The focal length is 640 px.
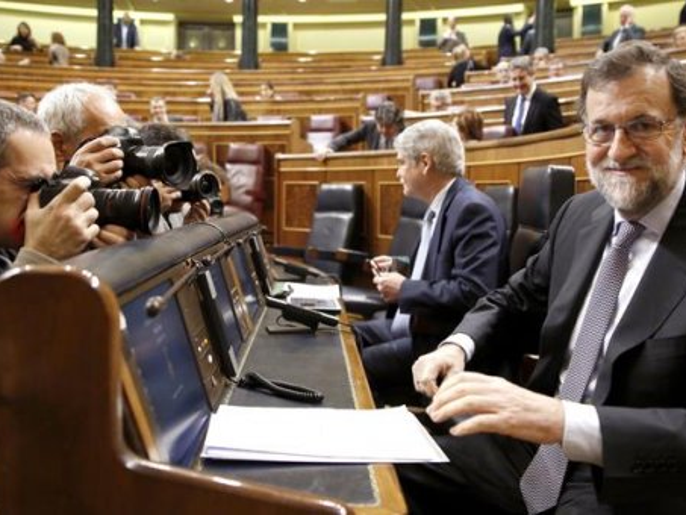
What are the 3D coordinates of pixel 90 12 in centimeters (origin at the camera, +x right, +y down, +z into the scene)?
(-561, -544, 1452)

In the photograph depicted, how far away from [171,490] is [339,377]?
1.86ft

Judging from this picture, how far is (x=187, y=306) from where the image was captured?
90 cm

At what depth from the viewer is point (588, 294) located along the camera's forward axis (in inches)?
43.1

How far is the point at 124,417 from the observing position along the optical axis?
58cm

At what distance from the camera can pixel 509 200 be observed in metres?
2.22

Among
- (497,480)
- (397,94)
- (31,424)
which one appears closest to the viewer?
(31,424)

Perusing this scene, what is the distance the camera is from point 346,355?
1.23 metres

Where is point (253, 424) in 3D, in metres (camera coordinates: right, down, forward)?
(-0.11, 0.21, 0.83)

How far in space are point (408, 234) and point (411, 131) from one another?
773 mm

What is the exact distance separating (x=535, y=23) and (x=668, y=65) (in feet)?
28.4

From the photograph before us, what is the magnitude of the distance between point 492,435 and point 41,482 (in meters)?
0.90

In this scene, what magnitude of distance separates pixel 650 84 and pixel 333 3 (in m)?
14.3

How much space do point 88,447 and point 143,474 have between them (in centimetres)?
5

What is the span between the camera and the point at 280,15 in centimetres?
1490

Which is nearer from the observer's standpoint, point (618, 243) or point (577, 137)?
point (618, 243)

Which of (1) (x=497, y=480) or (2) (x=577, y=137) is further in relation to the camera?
(2) (x=577, y=137)

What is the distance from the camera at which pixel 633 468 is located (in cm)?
77

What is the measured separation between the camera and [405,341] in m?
1.93

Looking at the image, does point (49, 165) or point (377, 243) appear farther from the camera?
point (377, 243)

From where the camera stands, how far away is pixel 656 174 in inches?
38.7

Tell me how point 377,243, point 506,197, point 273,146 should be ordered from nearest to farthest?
1. point 506,197
2. point 377,243
3. point 273,146

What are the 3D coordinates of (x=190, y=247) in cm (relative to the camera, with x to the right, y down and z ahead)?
(-23, -1, 98)
